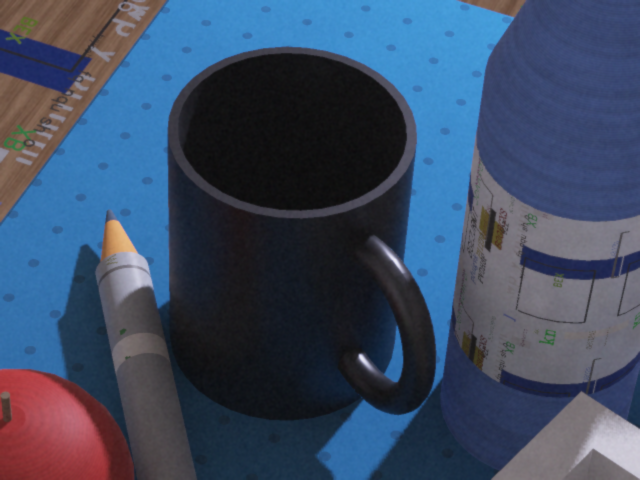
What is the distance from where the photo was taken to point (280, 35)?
776 millimetres

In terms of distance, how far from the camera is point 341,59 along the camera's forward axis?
629 mm

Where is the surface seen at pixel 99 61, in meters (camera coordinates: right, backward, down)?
(-0.216, -2.002, -0.175)

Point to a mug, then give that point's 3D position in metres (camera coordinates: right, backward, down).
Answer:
(291,274), at (-0.008, -0.599, 0.010)

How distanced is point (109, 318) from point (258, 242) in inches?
3.41

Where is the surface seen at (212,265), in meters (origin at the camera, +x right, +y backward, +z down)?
(-0.032, -0.607, 0.008)

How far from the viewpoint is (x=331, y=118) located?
647 mm

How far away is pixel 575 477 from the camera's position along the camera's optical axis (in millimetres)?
552

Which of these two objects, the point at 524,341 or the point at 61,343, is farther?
the point at 61,343

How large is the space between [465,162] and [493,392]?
0.456 ft

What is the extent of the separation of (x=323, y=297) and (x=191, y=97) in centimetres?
7.3

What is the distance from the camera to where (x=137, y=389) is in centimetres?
63.3

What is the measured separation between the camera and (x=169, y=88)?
753 millimetres

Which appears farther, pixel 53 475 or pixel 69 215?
pixel 69 215

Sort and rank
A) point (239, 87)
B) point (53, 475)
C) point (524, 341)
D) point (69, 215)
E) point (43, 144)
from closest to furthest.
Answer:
point (53, 475)
point (524, 341)
point (239, 87)
point (69, 215)
point (43, 144)

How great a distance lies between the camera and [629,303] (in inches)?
23.01

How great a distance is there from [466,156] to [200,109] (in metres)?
0.14

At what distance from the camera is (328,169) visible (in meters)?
0.66
